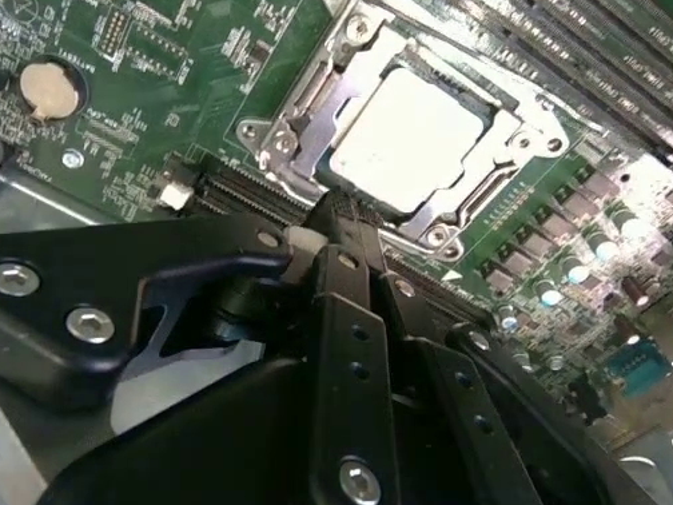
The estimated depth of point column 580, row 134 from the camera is 191 millimeters.
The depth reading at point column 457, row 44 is 172 millimeters.
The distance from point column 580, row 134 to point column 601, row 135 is 7 millimeters.
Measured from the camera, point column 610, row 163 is 197 millimeters away.
